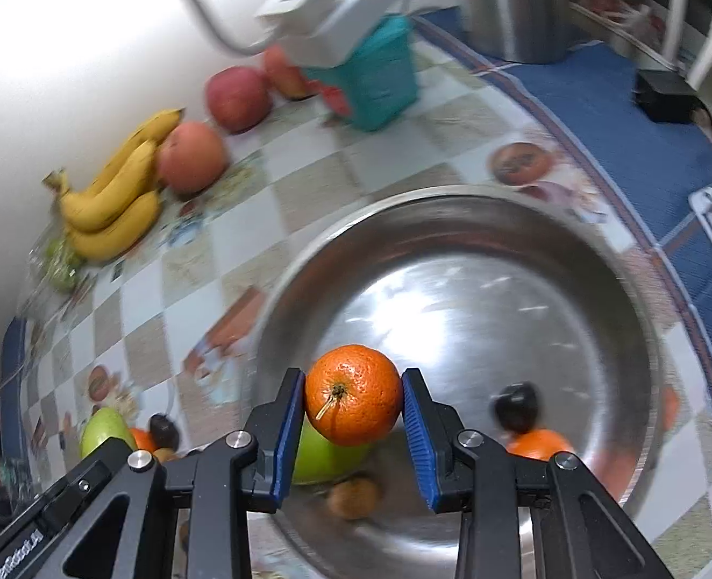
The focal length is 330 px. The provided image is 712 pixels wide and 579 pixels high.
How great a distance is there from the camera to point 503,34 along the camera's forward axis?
23.3 centimetres

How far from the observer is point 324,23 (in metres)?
0.15

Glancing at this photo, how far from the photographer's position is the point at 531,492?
62 millimetres

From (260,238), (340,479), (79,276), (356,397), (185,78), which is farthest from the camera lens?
(79,276)

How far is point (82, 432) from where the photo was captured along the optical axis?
25.4 cm

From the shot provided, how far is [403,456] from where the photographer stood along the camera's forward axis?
17.0 centimetres

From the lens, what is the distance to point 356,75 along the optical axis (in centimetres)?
20.4

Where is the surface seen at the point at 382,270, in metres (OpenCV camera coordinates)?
(0.016, -0.012, 0.207)

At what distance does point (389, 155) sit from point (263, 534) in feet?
0.97

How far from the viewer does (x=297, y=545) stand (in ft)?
0.45

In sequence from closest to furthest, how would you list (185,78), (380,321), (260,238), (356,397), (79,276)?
(356,397) → (380,321) → (260,238) → (185,78) → (79,276)

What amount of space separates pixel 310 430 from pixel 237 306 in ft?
0.39

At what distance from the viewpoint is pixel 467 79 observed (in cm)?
25.5

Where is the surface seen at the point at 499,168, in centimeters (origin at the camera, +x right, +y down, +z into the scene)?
(10.4, -8.8, 21.2)

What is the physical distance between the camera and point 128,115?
306mm

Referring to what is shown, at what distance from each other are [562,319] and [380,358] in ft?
0.41

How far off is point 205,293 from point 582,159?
1.044 ft

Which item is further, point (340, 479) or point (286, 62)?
point (286, 62)

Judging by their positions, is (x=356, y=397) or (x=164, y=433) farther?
(x=164, y=433)

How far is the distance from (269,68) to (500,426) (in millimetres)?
367

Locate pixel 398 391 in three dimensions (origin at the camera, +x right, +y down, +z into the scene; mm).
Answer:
(15, 36, 111)

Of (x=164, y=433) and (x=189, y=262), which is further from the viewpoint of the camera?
(x=189, y=262)

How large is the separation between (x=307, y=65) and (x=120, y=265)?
0.30 m
